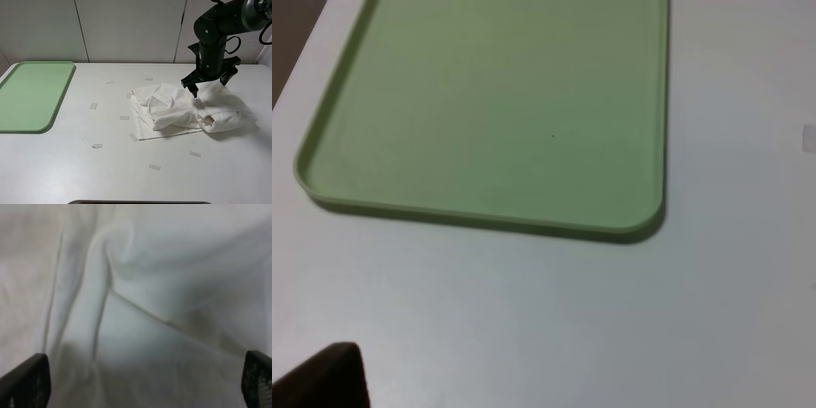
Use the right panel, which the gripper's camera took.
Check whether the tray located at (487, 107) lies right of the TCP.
No.
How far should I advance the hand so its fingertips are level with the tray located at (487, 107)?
0.354 m.
